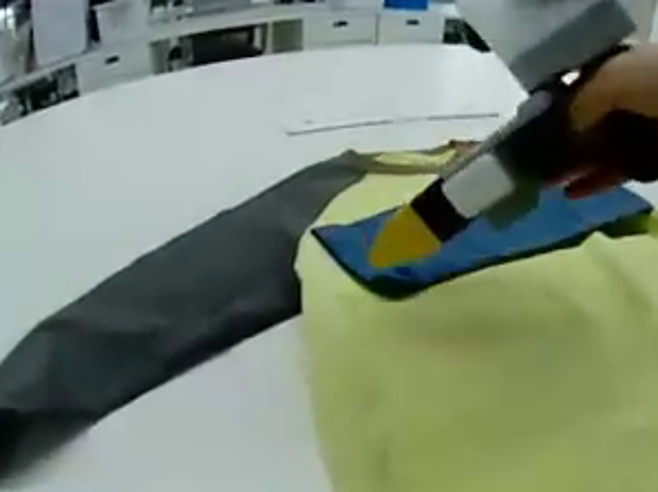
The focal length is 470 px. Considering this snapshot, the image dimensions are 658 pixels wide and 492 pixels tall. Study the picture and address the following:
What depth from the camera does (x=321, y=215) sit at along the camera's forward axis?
371 millimetres

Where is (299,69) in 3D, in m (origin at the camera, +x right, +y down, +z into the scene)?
(-0.074, -0.352, 0.891)

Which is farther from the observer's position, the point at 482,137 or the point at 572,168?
the point at 482,137

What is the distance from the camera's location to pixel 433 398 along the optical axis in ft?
0.709

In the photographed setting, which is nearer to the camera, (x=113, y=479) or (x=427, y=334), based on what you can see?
(x=113, y=479)

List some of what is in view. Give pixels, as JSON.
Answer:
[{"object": "blue panel", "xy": [484, 232]}]

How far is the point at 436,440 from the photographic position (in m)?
0.195

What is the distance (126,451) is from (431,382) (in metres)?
0.162

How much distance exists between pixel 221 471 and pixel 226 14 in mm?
2947

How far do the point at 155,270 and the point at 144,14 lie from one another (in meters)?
2.313

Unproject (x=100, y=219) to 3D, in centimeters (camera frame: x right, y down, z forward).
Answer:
(-22.3, -3.4, 41.4)

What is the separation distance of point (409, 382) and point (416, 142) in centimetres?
34.8

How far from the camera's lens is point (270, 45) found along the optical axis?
9.825ft

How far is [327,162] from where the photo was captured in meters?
0.453

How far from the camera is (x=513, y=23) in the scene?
0.188 metres

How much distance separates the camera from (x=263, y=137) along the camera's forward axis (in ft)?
1.810

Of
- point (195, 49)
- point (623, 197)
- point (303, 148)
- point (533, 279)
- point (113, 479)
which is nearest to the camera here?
point (113, 479)

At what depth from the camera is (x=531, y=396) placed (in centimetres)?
21.1
